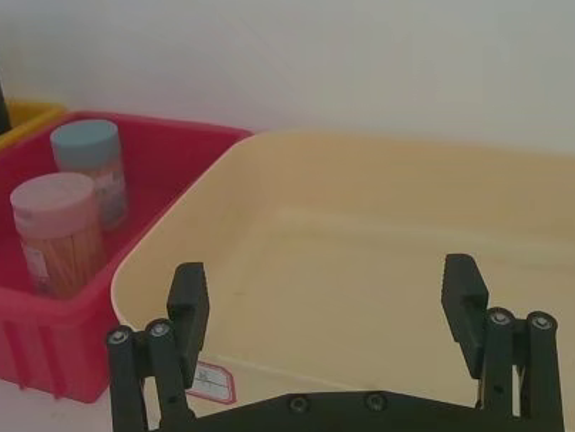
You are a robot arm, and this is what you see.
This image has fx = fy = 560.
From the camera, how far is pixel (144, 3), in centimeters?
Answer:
45.1 cm.
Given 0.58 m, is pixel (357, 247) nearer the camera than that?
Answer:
Yes.
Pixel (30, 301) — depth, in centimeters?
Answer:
27.4 cm.
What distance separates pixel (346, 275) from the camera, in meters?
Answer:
0.405 m.
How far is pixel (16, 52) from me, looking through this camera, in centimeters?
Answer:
52.5 cm.
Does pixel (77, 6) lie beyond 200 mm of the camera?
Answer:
Yes.
